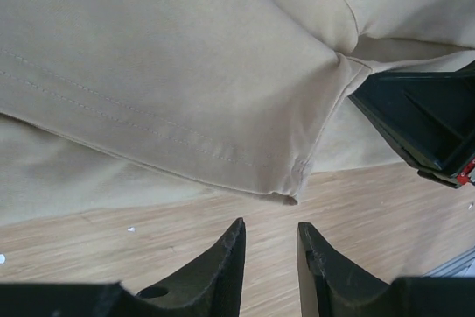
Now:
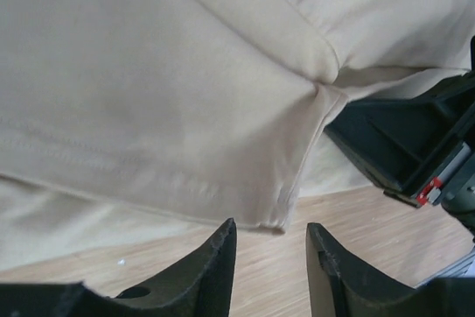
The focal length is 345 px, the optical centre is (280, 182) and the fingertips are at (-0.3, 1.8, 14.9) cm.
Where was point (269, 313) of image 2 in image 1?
[276, 296]
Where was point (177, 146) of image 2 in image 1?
[192, 104]
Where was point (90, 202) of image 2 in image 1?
[104, 155]
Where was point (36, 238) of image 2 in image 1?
[48, 190]
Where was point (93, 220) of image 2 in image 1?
[106, 175]
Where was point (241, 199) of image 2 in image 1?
[255, 165]
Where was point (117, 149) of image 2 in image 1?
[131, 101]
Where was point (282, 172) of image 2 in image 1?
[298, 142]
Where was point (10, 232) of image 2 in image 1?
[21, 180]
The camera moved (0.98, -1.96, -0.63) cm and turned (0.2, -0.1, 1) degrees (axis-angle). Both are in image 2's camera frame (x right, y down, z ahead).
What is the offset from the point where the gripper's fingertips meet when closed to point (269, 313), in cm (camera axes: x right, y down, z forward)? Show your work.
Match in image 1: (276, 296)
Lens distortion: small
Without the rotation = (276, 296) rotated by (-0.2, 0.1, -1) degrees = (279, 297)
Disparity in y = 297 - 313 = -16 px
Pixels from centre = 297 - 182 = 115 px
Depth = (focal length * move down - pixels from centre * move ahead) / disparity = (345 * (-1.96) - 115 * (-0.63)) / (-16) = (-676.2 - (-72.45)) / (-16) = -603.75 / (-16) = 37.7 cm
Right of the camera = (x - centre x) * depth / focal length = (269 - 280) * 37.7 / 345 = -1.2 cm
Down from the camera = (y - centre y) * depth / focal length = (313 - 182) * 37.7 / 345 = 14.3 cm
Offset = (right, down, depth) - fingertips = (-1.2, 14.3, 37.7) - (-0.3, 1.8, 14.9) = (-0.9, 12.5, 22.8) cm
If I closed now, would that point be between the fingertips? no
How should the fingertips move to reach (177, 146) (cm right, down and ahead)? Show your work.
Match in image 1: (192, 104)
Lens distortion: small
Without the rotation = (192, 104) rotated by (-0.2, 0.1, -1) degrees = (191, 107)
Disparity in y = 107 - 146 = -39 px
Pixels from centre = 107 - 182 = -75 px
Depth = (focal length * move down - pixels from centre * move ahead) / disparity = (345 * (-1.96) - (-75) * (-0.63)) / (-39) = (-676.2 - 47.25) / (-39) = -723.45 / (-39) = 18.6 cm
Right of the camera = (x - centre x) * depth / focal length = (177 - 280) * 18.6 / 345 = -5.6 cm
Down from the camera = (y - centre y) * depth / focal length = (146 - 182) * 18.6 / 345 = -1.9 cm
Offset = (right, down, depth) - fingertips = (-5.6, -1.9, 18.6) - (-0.3, 1.8, 14.9) = (-5.3, -3.7, 3.7) cm
If I closed now, would that point be between the fingertips? no
